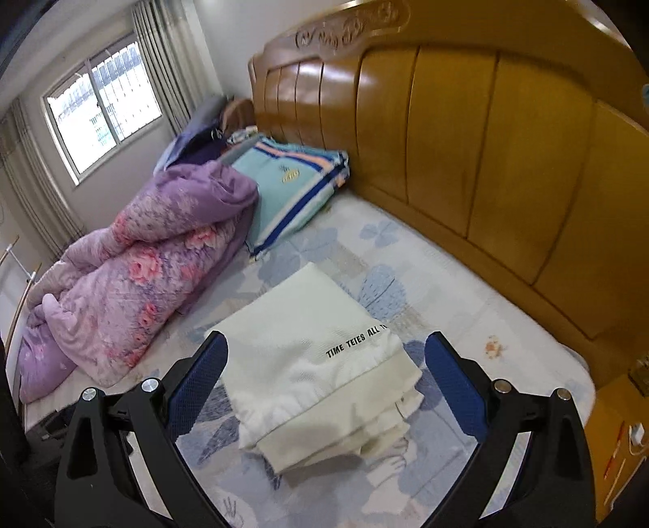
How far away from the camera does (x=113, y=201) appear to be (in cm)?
205.5

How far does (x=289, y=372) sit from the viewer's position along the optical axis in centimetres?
34.9

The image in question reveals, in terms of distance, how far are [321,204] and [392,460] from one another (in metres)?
0.64

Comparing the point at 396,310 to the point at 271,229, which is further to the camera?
the point at 271,229

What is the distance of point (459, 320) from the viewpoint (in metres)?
0.41

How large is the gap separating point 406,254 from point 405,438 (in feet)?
1.26

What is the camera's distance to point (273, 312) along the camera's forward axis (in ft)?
1.36

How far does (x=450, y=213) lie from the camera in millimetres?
464

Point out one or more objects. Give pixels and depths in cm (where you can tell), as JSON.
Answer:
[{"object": "carved glossy wooden headboard", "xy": [486, 142], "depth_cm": 31.1}, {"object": "barred window", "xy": [101, 94]}]

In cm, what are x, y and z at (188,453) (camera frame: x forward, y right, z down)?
(33.9, -27.3, 37.3)

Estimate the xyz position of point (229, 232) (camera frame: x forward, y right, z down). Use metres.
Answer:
(0.664, -0.266, -0.091)

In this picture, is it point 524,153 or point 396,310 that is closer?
point 524,153

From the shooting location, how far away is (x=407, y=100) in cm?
40.9

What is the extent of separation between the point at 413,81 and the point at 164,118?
2.73 meters

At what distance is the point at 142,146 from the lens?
2.00m

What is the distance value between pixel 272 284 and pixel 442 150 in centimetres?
48.2

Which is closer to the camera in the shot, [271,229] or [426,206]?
[426,206]

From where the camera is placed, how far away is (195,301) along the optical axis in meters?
0.63
